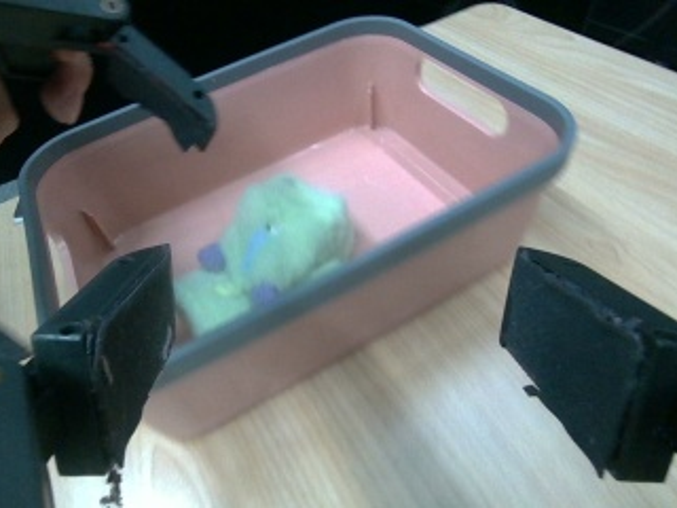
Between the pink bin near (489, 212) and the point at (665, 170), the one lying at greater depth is the point at (665, 170).
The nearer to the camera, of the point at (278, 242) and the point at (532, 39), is the point at (278, 242).
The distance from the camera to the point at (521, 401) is 238 mm.
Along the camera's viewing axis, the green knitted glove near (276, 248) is 245 mm out.
